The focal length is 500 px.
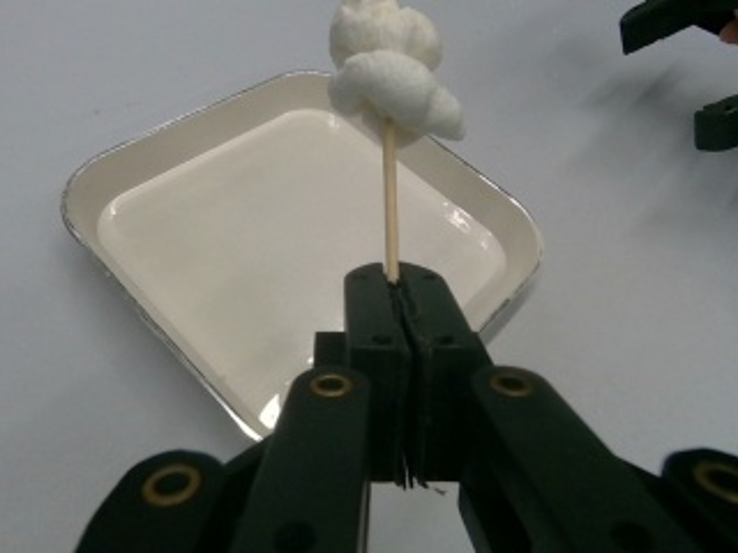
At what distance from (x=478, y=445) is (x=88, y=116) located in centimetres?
23.5

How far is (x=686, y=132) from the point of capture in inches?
12.67

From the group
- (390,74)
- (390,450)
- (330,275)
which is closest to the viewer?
(390,450)

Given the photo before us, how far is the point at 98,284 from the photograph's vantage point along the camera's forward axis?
0.178 metres

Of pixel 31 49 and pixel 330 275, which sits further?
pixel 31 49

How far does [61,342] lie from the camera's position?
0.536 ft

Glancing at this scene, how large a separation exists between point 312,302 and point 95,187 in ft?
0.315

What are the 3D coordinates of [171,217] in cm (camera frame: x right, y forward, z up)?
(-8.1, 20.0, 2.4)

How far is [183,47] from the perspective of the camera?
26.8cm

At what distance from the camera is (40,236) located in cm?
18.4

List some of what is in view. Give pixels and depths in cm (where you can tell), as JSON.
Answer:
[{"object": "thin wooden skewer", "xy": [390, 208]}, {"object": "cream square tray", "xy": [134, 162], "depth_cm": 20.0}]

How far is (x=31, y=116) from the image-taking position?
21.8cm

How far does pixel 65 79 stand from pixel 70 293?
0.127 m

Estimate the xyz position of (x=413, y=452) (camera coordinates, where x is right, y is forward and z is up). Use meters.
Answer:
(0.007, 0.080, -0.028)

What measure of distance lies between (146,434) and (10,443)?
0.039 m

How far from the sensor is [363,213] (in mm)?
223

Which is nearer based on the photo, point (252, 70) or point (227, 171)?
point (227, 171)

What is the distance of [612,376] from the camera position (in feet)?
0.672
